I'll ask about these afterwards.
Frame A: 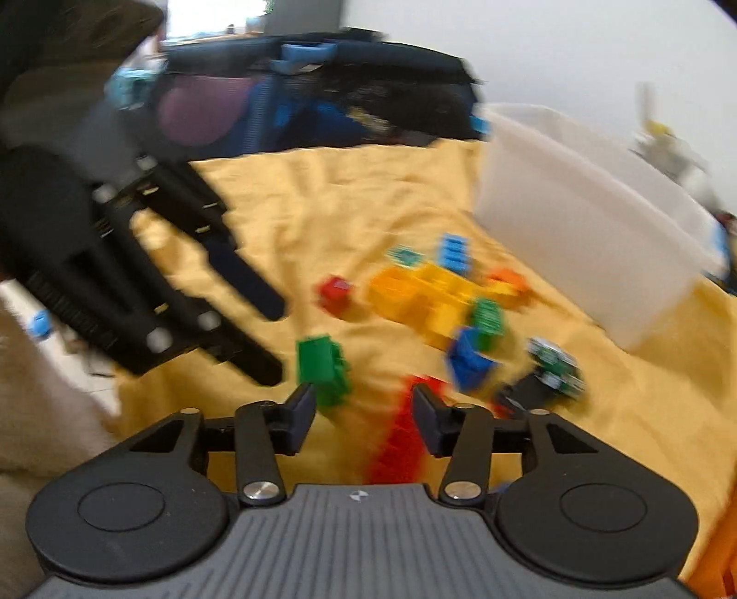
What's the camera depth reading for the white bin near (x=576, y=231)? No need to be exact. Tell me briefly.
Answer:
Its depth is about 26 cm.
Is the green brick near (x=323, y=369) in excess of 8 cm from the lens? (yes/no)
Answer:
Yes
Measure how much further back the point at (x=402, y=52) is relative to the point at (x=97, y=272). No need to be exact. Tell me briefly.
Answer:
The point at (x=402, y=52) sits 43 cm further back.
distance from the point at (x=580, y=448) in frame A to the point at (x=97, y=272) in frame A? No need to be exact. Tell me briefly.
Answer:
14 cm or so.
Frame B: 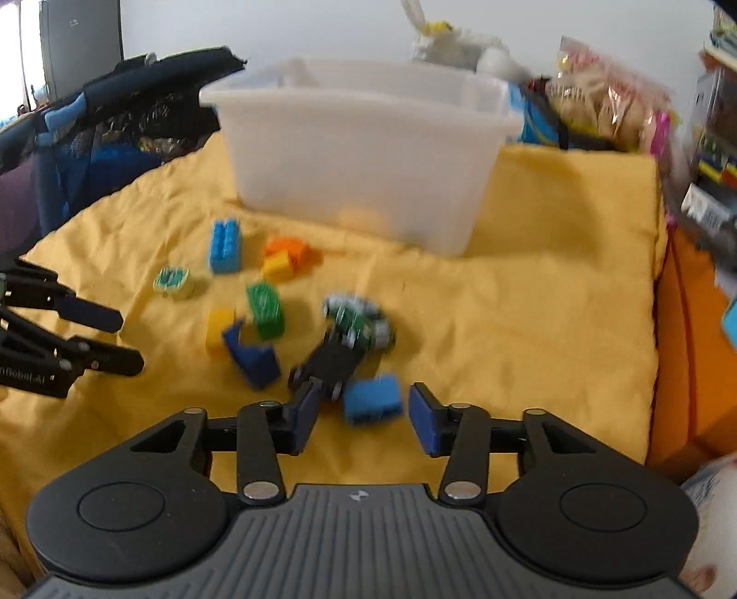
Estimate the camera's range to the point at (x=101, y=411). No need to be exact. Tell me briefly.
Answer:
It's about 17 cm away.
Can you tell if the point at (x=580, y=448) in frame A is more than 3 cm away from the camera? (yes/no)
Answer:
Yes
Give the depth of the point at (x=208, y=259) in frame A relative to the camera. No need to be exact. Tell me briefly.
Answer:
The camera is 14 cm from the point at (x=208, y=259) in frame A.
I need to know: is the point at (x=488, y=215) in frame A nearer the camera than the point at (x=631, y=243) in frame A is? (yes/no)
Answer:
No
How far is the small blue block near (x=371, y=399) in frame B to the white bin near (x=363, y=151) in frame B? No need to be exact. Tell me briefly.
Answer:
About 18 cm apart.
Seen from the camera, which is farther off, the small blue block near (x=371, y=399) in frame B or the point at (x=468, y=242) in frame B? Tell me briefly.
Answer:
The point at (x=468, y=242) in frame B, by depth.
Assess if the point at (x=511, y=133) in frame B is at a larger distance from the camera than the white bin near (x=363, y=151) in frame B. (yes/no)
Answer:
No
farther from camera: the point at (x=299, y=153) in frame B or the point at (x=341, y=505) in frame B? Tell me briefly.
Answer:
Farther: the point at (x=299, y=153) in frame B
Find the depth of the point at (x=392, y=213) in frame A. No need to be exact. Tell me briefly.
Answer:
About 34 cm.
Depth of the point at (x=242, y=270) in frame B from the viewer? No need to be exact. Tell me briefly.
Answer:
Somewhere near 26 cm.
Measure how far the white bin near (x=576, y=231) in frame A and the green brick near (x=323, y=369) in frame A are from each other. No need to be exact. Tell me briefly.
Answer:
About 25 cm.
